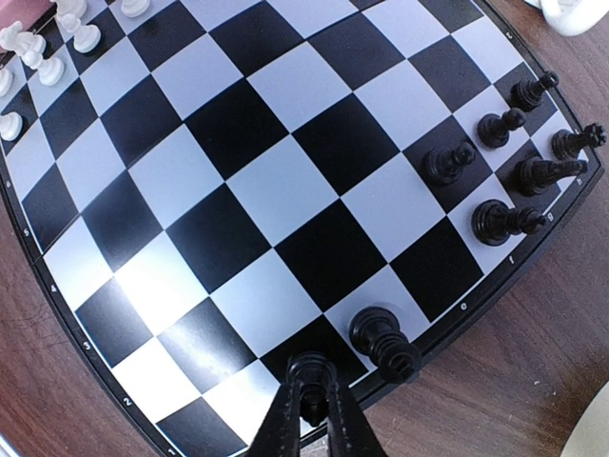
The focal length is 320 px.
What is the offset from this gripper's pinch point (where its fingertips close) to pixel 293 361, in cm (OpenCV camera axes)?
(-0.8, -0.2, 2.5)

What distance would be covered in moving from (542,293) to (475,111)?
103 mm

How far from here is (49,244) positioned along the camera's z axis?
119mm

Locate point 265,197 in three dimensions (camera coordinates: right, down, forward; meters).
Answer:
(-0.016, -0.011, 0.121)

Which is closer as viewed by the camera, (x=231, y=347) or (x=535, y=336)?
(x=231, y=347)

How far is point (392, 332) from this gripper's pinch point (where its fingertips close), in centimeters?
3.3

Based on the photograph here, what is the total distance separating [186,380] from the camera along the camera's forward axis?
0.12 metres

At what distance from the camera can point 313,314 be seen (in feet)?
0.39

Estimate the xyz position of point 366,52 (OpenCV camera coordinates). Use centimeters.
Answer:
(2.5, -7.5, 12.5)

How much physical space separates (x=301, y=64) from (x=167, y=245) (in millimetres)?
92

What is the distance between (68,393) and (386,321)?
0.583ft

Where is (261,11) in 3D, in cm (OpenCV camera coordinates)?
(-2.2, -9.8, 12.5)

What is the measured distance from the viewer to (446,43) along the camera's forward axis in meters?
0.13

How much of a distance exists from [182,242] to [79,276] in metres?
0.06

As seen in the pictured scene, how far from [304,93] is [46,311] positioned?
0.576 ft

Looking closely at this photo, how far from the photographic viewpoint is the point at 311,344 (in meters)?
0.12

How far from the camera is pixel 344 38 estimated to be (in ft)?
0.41

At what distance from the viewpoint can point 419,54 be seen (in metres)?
0.13

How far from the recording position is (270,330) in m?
0.12

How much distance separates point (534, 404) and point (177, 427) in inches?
7.61

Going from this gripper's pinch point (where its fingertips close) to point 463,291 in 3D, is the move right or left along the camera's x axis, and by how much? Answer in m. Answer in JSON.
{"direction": "right", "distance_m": 0.063}

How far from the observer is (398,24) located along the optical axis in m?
0.13

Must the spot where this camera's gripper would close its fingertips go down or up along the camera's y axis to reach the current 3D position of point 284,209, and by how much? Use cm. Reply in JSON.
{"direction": "up", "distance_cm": 6.0}
